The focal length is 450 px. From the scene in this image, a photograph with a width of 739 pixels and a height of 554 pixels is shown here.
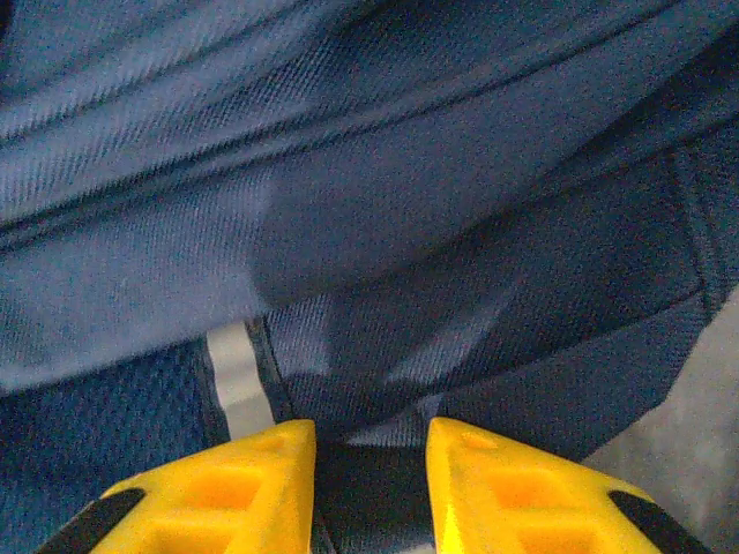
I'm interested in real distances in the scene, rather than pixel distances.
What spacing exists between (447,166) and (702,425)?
2.72 inches

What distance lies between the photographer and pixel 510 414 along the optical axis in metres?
0.088

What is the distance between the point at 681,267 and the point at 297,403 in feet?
0.267

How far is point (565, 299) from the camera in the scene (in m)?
0.090

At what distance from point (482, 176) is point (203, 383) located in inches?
2.72

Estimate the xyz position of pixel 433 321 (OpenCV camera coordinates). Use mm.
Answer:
(12, 10, 94)

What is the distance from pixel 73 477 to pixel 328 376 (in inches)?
2.27

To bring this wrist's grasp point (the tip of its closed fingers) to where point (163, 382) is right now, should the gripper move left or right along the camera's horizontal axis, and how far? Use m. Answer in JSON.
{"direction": "left", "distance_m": 0.044}

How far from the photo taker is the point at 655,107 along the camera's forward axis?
0.279 feet

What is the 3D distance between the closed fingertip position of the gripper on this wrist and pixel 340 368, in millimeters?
17

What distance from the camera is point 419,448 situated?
0.295 feet

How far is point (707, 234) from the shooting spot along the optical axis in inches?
3.40

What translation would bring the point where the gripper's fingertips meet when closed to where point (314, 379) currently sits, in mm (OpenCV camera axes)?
(-13, -13, 0)

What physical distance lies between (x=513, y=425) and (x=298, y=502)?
43 millimetres

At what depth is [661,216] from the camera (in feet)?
0.294

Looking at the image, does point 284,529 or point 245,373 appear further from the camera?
point 245,373

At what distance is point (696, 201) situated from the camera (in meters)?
0.087

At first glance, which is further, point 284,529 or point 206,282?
point 206,282

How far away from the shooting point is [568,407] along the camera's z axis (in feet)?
0.287

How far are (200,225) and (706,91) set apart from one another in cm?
9.7

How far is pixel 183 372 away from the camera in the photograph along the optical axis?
94 mm

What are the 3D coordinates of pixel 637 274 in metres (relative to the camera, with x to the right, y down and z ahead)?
(0.053, 0.000, 0.090)

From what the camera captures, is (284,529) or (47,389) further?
(47,389)

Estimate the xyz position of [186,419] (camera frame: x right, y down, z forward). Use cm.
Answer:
(-3.9, 3.0, 9.2)
